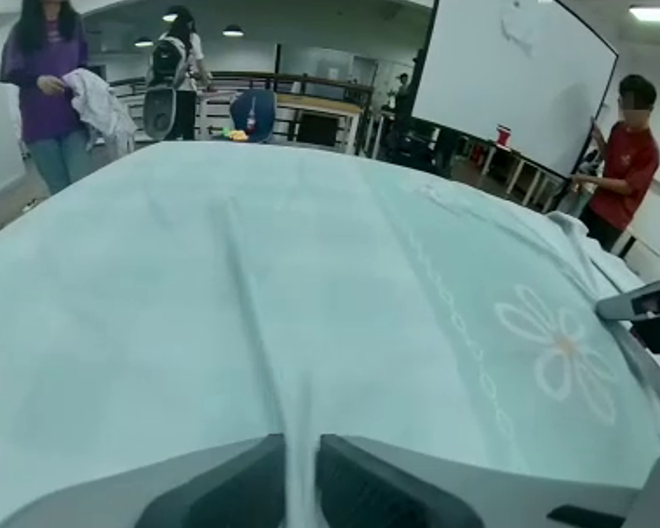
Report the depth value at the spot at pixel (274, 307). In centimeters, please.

Roughly 16.2 cm

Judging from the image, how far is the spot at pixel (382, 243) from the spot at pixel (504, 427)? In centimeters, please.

Roughly 18.2 cm

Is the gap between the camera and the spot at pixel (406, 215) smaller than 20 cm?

Nope

